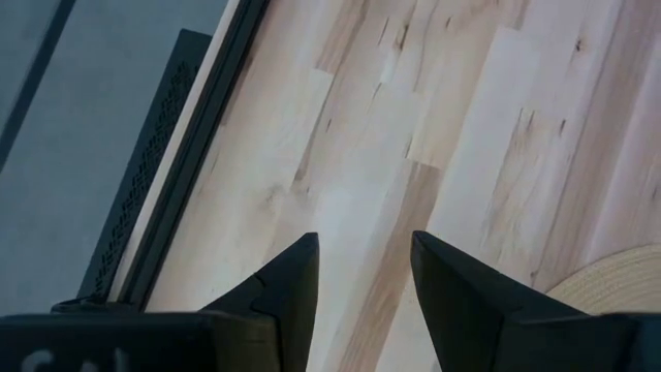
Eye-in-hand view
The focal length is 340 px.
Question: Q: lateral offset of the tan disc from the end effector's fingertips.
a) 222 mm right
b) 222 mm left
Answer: a

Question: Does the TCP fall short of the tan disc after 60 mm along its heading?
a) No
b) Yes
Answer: b

